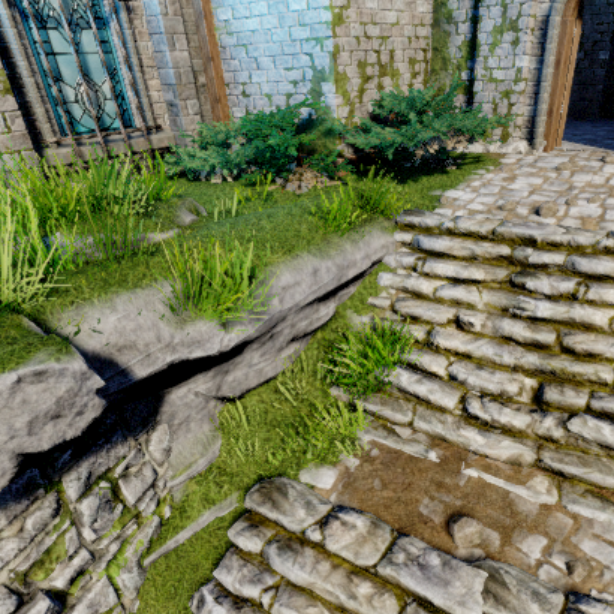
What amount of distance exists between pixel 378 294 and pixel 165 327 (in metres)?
3.07

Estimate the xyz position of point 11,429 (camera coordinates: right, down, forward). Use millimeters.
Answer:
(-1839, 794, 3159)

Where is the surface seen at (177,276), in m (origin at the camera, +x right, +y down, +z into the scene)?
(-1.28, -0.27, 5.12)

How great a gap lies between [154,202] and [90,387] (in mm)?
3927

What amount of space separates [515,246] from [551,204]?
2.81ft

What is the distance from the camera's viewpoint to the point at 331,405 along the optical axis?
5976 millimetres

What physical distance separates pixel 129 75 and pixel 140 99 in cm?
47

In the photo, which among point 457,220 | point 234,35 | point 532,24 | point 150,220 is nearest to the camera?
point 150,220

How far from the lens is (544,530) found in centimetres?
411

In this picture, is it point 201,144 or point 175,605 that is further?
point 201,144

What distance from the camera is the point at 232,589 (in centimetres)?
453

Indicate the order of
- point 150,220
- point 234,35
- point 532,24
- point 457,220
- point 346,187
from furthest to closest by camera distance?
1. point 234,35
2. point 532,24
3. point 346,187
4. point 457,220
5. point 150,220

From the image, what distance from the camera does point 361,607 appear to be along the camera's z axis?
3.91 m

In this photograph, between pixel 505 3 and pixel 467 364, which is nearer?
pixel 467 364

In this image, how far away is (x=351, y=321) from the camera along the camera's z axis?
6.55 metres

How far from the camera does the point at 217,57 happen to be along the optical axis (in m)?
9.89

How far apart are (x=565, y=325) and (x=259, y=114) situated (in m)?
6.49

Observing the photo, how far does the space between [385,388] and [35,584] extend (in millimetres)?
3980

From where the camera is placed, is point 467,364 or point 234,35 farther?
point 234,35

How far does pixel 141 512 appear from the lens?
198 inches

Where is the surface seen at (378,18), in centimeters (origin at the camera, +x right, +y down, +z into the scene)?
(127, -480, 879)

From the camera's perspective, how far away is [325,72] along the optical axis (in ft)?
27.6

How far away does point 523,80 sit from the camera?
8.86 metres
